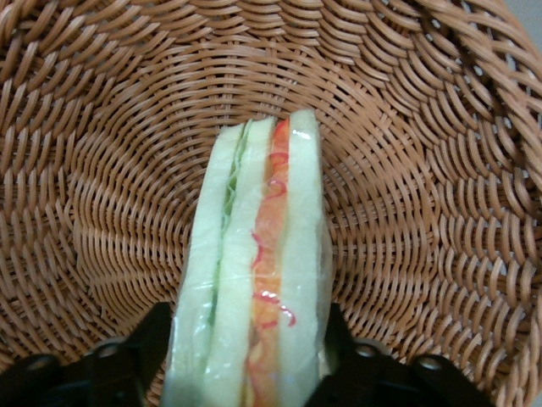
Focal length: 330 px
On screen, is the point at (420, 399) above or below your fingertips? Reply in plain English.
The point at (420, 399) appears below the fingertips in the image.
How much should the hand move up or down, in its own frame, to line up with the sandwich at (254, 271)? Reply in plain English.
Go 4.1cm up.
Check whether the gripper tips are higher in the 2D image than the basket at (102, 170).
No.
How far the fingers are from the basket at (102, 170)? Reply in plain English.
I estimate 11.8cm.
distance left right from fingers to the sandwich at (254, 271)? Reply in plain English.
Approximately 0.6cm right.
